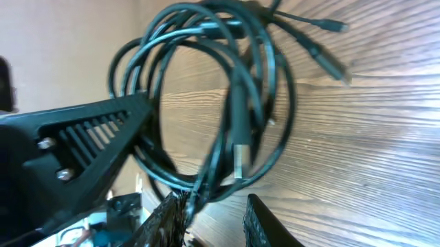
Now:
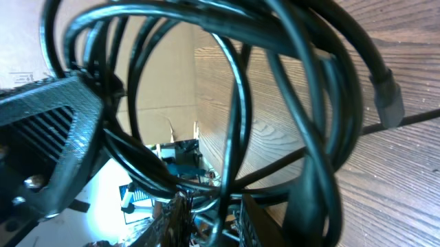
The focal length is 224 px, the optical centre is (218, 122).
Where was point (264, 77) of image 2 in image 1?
[214, 120]
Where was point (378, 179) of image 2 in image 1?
[325, 202]
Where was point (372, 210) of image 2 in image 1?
[325, 233]
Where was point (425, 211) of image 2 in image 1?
[365, 224]
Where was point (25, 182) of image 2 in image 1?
moved
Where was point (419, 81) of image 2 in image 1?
[342, 115]
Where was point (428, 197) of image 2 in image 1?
[365, 210]
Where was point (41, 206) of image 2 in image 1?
moved
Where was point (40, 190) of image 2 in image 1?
moved
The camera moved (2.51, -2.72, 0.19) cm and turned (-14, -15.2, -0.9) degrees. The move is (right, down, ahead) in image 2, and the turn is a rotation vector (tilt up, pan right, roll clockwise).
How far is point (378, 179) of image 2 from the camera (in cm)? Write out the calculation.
Match in image 1: (325, 202)
Lens distortion: small
Without the rotation = (325, 202) rotated by (14, 15.2, 0.9) degrees = (400, 155)
Parallax in y = 155 − 179 = -24 px
Pixels from centre = 155 − 122 = 33 px
Depth = (focal length × move down − pixels from centre × move ahead) ÷ parallax = (224 × (-2.72) − 33 × 0.19) ÷ (-24) = (-609.28 − 6.27) ÷ (-24) = -615.55 ÷ (-24) = 25.6 cm
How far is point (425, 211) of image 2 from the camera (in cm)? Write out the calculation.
Match in image 1: (365, 224)
Lens distortion: small
Without the rotation = (365, 224) rotated by (14, 15.2, 0.9) degrees = (449, 182)
Parallax in y = 182 − 211 = -29 px
Pixels from centre = 182 − 122 = 60 px
Depth = (focal length × move down − pixels from centre × move ahead) ÷ parallax = (224 × (-2.72) − 60 × 0.19) ÷ (-29) = (-609.28 − 11.4) ÷ (-29) = -620.68 ÷ (-29) = 21.4 cm
